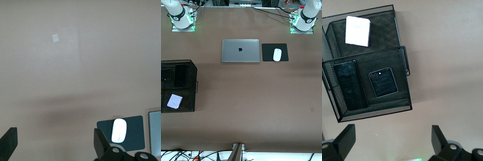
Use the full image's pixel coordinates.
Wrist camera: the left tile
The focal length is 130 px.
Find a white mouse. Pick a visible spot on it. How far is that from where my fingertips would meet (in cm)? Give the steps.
Where the fingertips would meet: at (55, 131), depth ≈ 16.4 cm
White mouse: at (119, 130), depth ≈ 56.0 cm
Ahead = object depth - fingertip depth = 56.0 - 16.4 = 39.6 cm
Right of the fingertips ≈ 25.0 cm
Down from the fingertips ≈ 14.8 cm
Total distance = sqrt(ahead^2 + right^2 + down^2) = sqrt(39.6^2 + 25.0^2 + 14.8^2) = 49.1 cm
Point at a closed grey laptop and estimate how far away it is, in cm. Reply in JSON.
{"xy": [159, 132], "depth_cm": 57.1}
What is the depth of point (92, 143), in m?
0.589
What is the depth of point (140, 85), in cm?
55.6
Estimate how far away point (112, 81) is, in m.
0.555
